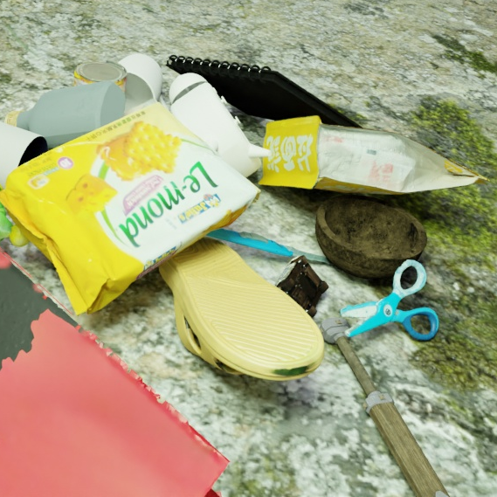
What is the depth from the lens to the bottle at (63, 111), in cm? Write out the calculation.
Edge pixels: (23, 128), (118, 86)
True size parallel to the image plane ≈ 12.7 cm
Size in pixels = sqrt((118 - 23)^2 + (128 - 86)^2) = 104 px
Focal length ≈ 800 px
Depth = focal length * true size / size in pixels = 800 * 12.7 / 104 = 97.7 cm
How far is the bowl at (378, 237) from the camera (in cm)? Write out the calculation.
Edge pixels: (316, 237), (426, 237)
True size parallel to the image plane ≈ 12.4 cm
Size in pixels = 426 - 316 = 110 px
Depth = focal length * true size / size in pixels = 800 * 12.4 / 110 = 90.2 cm
